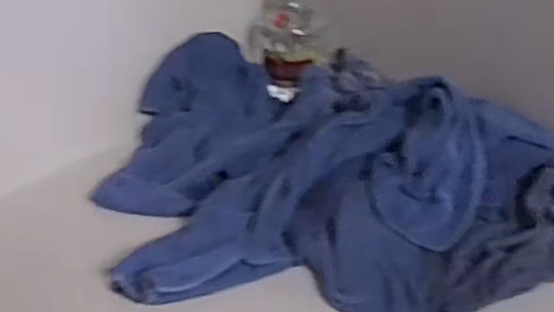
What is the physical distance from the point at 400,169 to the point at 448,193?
50mm

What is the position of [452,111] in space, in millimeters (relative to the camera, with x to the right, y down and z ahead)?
(170, -43, 706)

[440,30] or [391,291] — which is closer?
[391,291]

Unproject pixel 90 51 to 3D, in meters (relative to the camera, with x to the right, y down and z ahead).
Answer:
(-0.220, -0.123, 0.862)

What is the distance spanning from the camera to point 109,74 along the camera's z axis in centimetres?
87.1

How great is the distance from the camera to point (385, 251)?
2.220 ft

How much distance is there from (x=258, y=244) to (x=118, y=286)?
132mm

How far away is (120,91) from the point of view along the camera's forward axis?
0.878 metres

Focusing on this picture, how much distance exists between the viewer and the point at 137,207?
776 millimetres

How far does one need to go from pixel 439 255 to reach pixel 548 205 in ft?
0.434

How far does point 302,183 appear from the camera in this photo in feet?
2.397

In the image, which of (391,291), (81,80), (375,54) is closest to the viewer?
(391,291)

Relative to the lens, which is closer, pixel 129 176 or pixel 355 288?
pixel 355 288

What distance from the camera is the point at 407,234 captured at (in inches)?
26.85

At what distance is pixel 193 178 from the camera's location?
2.577 feet

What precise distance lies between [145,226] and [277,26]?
12.10 inches

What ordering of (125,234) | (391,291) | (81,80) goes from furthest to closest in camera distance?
(81,80)
(125,234)
(391,291)

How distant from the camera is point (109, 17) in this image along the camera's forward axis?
866 mm

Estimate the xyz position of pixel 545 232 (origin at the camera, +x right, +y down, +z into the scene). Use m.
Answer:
(0.254, 0.072, 0.691)

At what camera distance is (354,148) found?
73.6 cm

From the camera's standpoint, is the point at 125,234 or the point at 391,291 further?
the point at 125,234

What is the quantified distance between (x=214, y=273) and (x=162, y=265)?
48 millimetres

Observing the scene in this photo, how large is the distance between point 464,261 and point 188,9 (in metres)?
0.460
